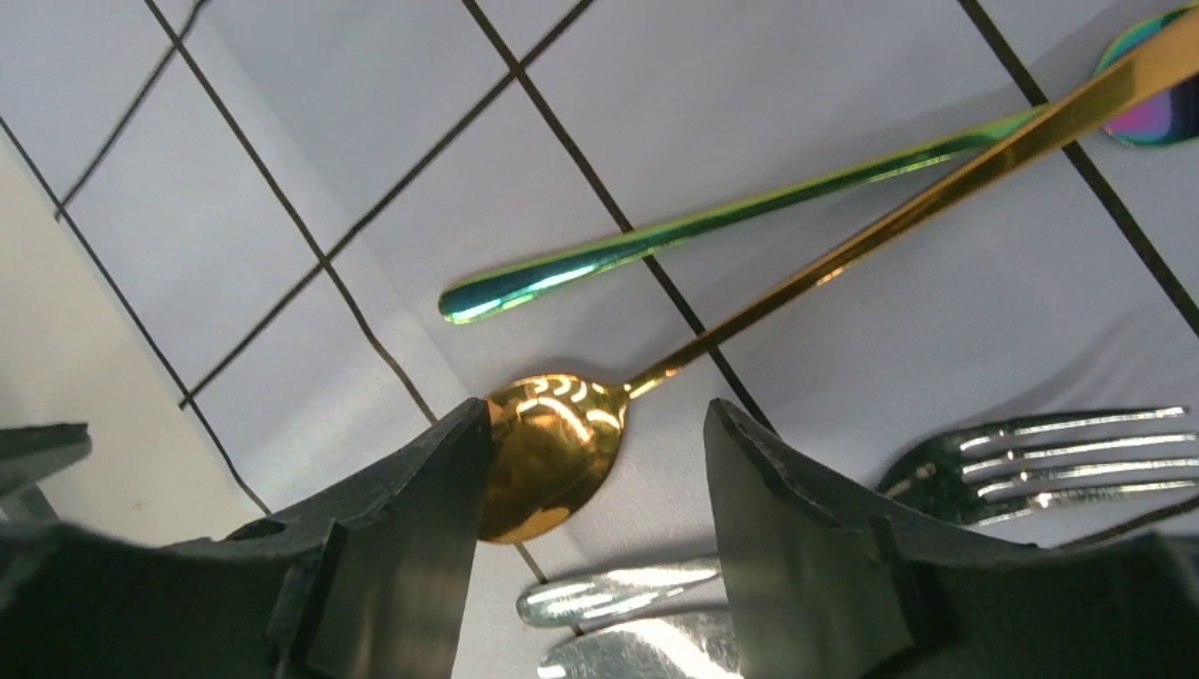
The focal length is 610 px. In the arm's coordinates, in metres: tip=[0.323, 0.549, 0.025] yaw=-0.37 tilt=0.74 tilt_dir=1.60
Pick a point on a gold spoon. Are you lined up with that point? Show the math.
Gold spoon: pixel (556, 410)
Spot straight below the gripper: (612, 396)
Error right in the image: about -0.013 m
Error up in the image: about -0.004 m
Image right, in the arm's axes = (cos(yaw), sin(yaw)) = (cos(-0.37), sin(-0.37)) = (0.932, -0.362)
Image up, in the arm's axes = (-sin(yaw), cos(yaw)) = (0.362, 0.932)
Move = error right * image right + error up * image up = -0.013 * (0.932, -0.362) + (-0.004) * (0.362, 0.932) = (-0.014, 0.001) m
New position = tip + move = (0.323, 0.549) + (-0.014, 0.001) = (0.309, 0.550) m
Distance to move = sqrt((-0.014)^2 + 0.001^2) = 0.014 m
Lined up (within 0.02 m)? 0.014 < 0.02, so yes
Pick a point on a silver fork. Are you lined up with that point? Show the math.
Silver fork: pixel (972, 488)
Spot straight below the gripper: (612, 396)
Error right in the image: about 0.085 m
Error up in the image: about -0.013 m
Image right, in the arm's axes = (cos(yaw), sin(yaw)) = (cos(-0.37), sin(-0.37)) = (0.932, -0.362)
Image up, in the arm's axes = (-sin(yaw), cos(yaw)) = (0.362, 0.932)
Move = error right * image right + error up * image up = 0.085 * (0.932, -0.362) + (-0.013) * (0.362, 0.932) = (0.075, -0.043) m
New position = tip + move = (0.323, 0.549) + (0.075, -0.043) = (0.398, 0.506) m
Distance to move = sqrt(0.075^2 + (-0.043)^2) = 0.086 m
Lined up (within 0.02 m)? 0.086 >= 0.02, so no
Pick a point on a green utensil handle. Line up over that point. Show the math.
Green utensil handle: pixel (513, 283)
Spot straight below the gripper: (612, 396)
Error right in the image: about -0.027 m
Error up in the image: about 0.028 m
Image right, in the arm's axes = (cos(yaw), sin(yaw)) = (cos(-0.37), sin(-0.37)) = (0.932, -0.362)
Image up, in the arm's axes = (-sin(yaw), cos(yaw)) = (0.362, 0.932)
Move = error right * image right + error up * image up = -0.027 * (0.932, -0.362) + 0.028 * (0.362, 0.932) = (-0.015, 0.036) m
New position = tip + move = (0.323, 0.549) + (-0.015, 0.036) = (0.308, 0.585) m
Distance to move = sqrt((-0.015)^2 + 0.036^2) = 0.039 m
Already lined up (within 0.02 m)? 0.039 >= 0.02, so no
